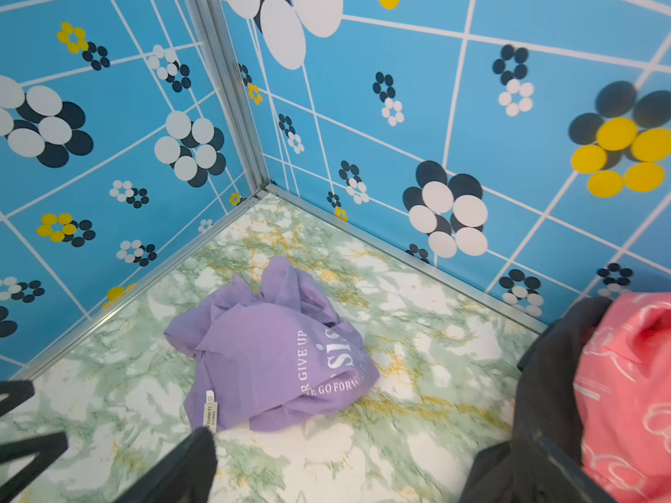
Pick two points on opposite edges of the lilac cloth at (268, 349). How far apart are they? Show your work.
Physical size ≈ 22.4 cm
Edge pixels: (194, 381), (340, 319)
Apparent size = √((340 - 194)² + (381 - 319)²) = 159 px
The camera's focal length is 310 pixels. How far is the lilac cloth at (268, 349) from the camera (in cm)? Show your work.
Distance = focal length · physical size / apparent size = 310 · 22.4 / 159 = 43.7 cm
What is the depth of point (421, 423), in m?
0.426
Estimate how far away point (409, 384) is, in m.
0.458
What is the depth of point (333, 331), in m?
0.464
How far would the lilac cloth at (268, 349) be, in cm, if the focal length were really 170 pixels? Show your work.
Distance = focal length · physical size / apparent size = 170 · 22.4 / 159 = 23.9 cm
